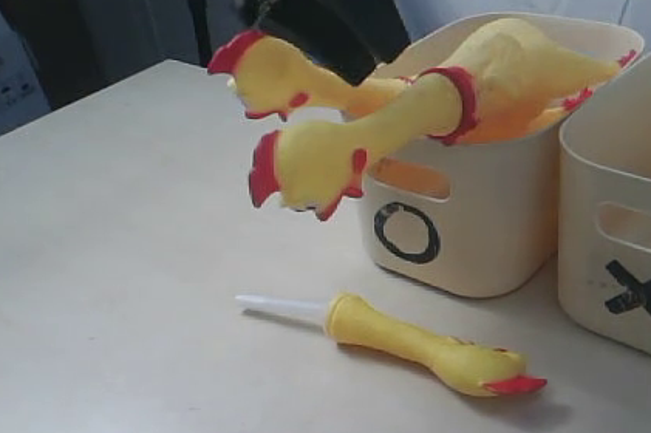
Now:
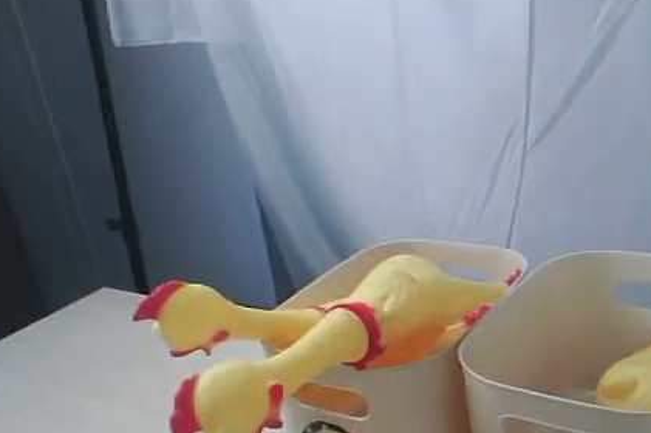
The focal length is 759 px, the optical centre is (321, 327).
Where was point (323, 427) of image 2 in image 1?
[399, 209]
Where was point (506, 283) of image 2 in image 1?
[618, 63]
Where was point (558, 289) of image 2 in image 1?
out of view
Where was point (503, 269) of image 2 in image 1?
[615, 48]
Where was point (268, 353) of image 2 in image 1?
[349, 121]
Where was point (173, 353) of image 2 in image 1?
[248, 114]
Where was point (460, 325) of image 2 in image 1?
[557, 110]
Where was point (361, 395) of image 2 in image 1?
[444, 174]
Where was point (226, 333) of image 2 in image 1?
[305, 96]
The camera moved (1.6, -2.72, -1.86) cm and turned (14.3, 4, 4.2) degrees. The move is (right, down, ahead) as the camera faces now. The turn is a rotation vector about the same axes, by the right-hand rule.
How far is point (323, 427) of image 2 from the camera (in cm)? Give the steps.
Same point in image 1: (399, 209)
Lens distortion: small
Corrected for the turn = (399, 209) rotated by (-14.3, -4, -4.2) degrees = (343, 396)
Parallax in y = 396 - 427 = -31 px
Pixels from centre = 396 - 327 = 69 px
Depth = (focal length * move down - pixels from centre * move ahead) / parallax = (759 * (-2.72) - 69 * (-1.86)) / (-31) = (-2064.48 - (-128.34)) / (-31) = -1936.14 / (-31) = 62.5 cm
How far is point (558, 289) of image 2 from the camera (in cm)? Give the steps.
Same point in image 1: out of view, so can't triangulate
Depth by eye: about 68.3 cm
